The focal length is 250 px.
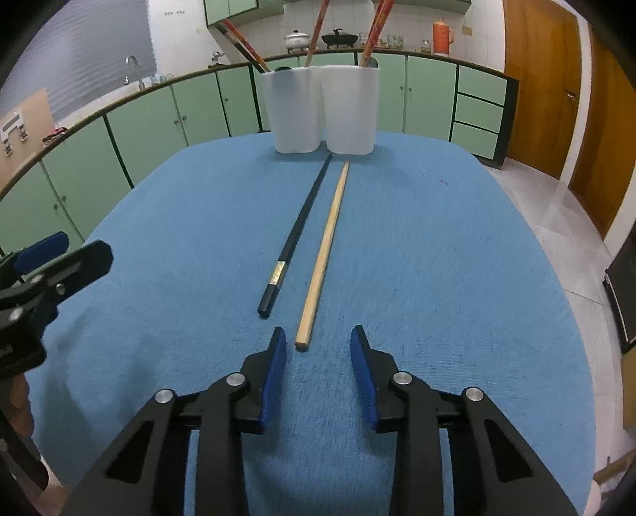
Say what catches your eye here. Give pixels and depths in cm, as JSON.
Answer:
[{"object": "blue mat", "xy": [437, 254], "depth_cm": 16.4}, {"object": "black chopstick", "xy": [297, 235], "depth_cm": 18.6}, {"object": "plain wooden chopstick", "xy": [325, 250], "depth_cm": 16.8}]

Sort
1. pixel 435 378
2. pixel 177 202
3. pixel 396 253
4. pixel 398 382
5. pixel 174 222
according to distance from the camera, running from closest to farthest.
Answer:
pixel 398 382
pixel 435 378
pixel 396 253
pixel 174 222
pixel 177 202

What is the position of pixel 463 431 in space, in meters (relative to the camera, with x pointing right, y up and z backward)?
(0.045, -0.050, -0.054)

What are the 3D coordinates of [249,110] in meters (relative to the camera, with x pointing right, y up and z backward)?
(-0.600, 1.407, -1.747)

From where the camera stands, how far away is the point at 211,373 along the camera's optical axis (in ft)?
0.384

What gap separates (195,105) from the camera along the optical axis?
48.27 inches

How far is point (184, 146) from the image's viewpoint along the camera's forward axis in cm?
129.0

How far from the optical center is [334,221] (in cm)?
19.2

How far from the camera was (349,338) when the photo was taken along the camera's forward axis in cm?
12.8

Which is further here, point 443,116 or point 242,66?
point 242,66

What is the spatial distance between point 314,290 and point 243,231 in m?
0.092

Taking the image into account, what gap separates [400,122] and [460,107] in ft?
1.599

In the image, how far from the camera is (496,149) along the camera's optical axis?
128.0 centimetres

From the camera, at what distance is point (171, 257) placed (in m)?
0.185

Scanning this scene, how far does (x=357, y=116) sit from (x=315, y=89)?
0.203 feet

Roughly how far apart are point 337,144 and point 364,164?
0.051 meters

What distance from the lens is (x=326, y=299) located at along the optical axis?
14.6 cm

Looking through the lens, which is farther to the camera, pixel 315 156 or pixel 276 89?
pixel 315 156
